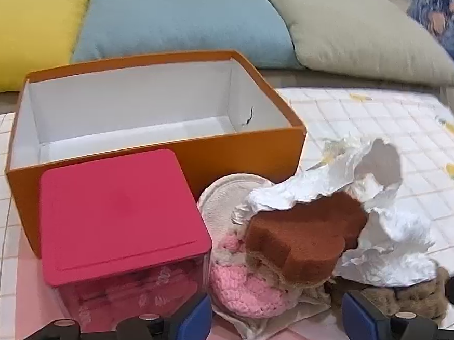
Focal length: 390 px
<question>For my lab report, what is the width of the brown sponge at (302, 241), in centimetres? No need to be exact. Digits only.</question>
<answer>8</answer>
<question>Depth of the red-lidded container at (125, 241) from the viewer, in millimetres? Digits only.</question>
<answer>240</answer>
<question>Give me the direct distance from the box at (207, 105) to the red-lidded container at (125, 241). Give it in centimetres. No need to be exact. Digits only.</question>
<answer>34</answer>
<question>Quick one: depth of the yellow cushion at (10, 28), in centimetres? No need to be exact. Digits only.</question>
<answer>50</answer>
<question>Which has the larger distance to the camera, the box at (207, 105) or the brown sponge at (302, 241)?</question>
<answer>box</answer>
